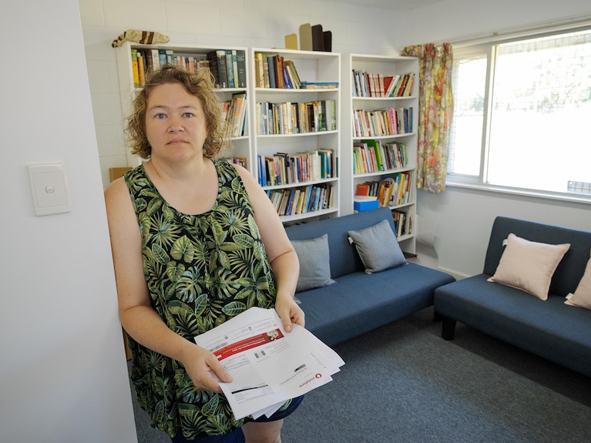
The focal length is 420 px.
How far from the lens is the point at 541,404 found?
2.30 meters

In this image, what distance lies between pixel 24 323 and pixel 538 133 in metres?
3.80

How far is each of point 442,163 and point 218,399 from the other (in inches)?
136

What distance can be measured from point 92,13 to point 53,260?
2.34 metres

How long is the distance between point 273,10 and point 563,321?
2.99 metres

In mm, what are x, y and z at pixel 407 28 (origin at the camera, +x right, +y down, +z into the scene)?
(1121, -1942, 4232)

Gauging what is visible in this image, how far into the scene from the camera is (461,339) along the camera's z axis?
302cm

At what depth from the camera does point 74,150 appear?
910mm

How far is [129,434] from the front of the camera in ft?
3.57

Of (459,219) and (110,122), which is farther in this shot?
(459,219)

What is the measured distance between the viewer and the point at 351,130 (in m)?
3.64

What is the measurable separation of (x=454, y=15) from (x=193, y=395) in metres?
3.92

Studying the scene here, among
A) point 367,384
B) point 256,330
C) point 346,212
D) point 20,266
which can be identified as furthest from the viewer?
point 346,212

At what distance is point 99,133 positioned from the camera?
9.09 ft

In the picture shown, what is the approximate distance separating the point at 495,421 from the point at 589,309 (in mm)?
962

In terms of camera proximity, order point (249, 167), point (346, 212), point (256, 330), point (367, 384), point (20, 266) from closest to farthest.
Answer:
point (20, 266), point (256, 330), point (367, 384), point (249, 167), point (346, 212)

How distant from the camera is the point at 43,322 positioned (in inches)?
36.6

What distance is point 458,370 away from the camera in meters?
2.63

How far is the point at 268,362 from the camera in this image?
1062 millimetres

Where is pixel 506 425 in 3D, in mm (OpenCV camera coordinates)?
(1072, 1037, 2144)

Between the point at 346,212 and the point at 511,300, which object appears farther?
the point at 346,212

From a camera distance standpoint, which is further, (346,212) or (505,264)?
(346,212)

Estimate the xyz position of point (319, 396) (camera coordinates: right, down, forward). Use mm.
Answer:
(137, 1002, 2413)
